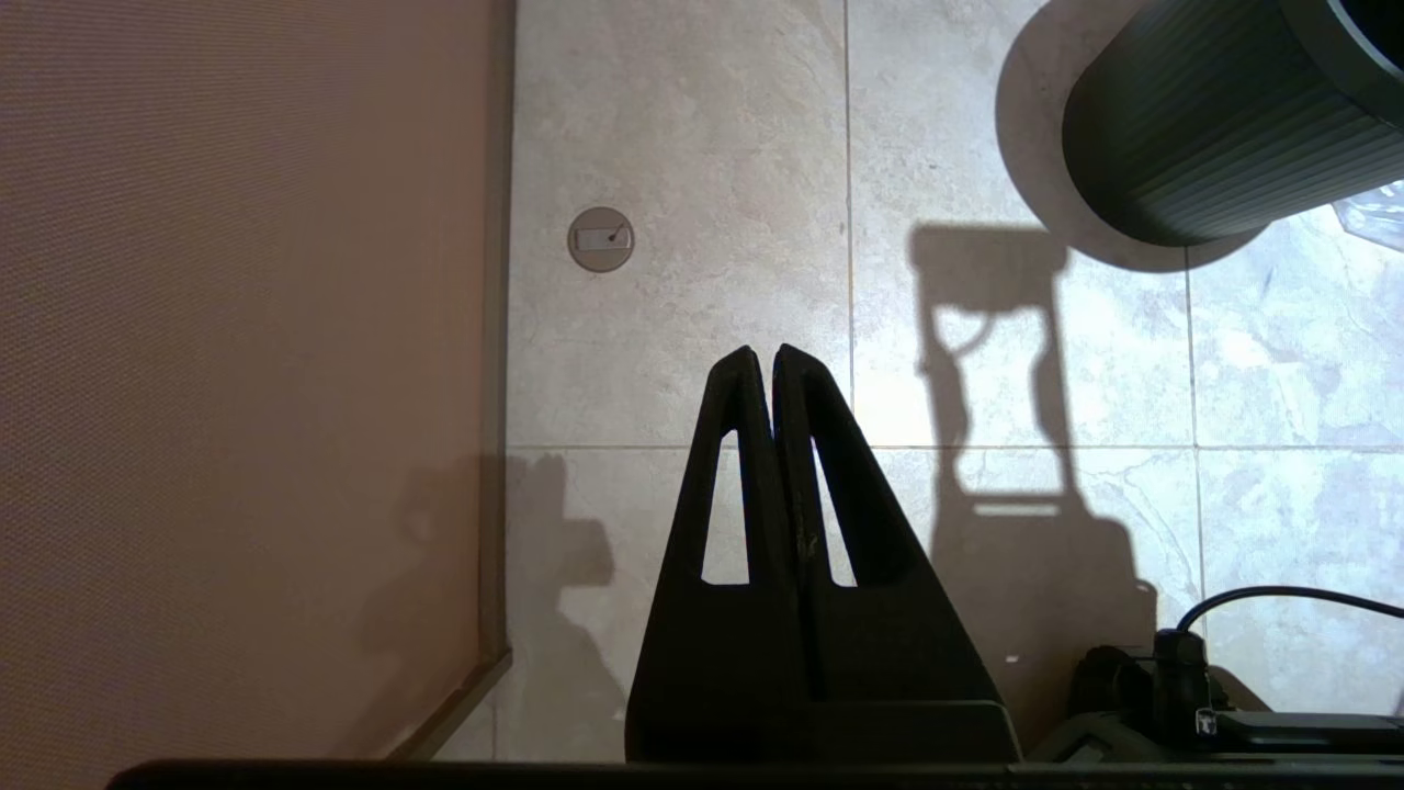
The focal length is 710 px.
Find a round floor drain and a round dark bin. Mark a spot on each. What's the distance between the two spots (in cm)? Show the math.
Round floor drain: at (601, 232), depth ≈ 63.1 cm
Round dark bin: at (1235, 111), depth ≈ 43.4 cm
Gap in the image plane ≈ 42.1 cm
Depth gap = 63.1 - 43.4 = 19.7 cm
Total distance = √(gap in the image plane² + depth gap²) = √(42.1² + 19.7²) = 46.5 cm
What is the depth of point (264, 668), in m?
0.32
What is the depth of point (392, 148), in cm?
42.3
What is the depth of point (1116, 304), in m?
0.63
